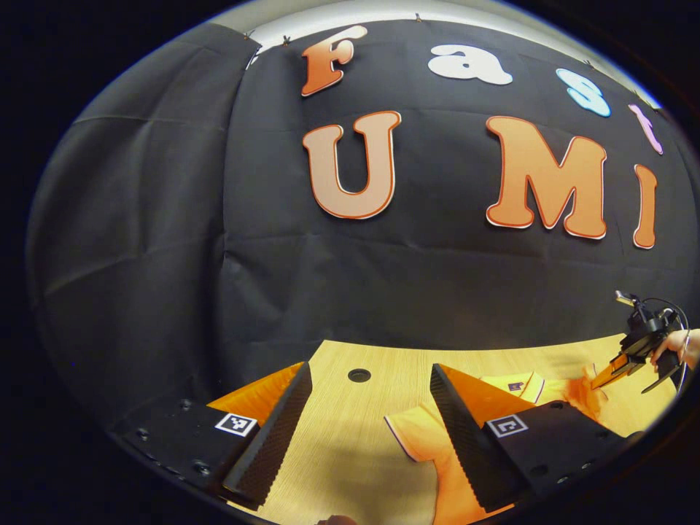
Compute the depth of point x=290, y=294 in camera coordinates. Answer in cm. 63.8 cm, roughly.
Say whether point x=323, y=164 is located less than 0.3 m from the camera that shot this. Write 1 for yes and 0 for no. 0
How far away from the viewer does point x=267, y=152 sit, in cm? It's about 55.5 cm away.
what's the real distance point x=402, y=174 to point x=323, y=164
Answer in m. They're about 0.220 m apart.
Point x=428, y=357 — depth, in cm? 49.2 cm, roughly.
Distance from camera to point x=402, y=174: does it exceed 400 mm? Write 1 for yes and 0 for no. 1
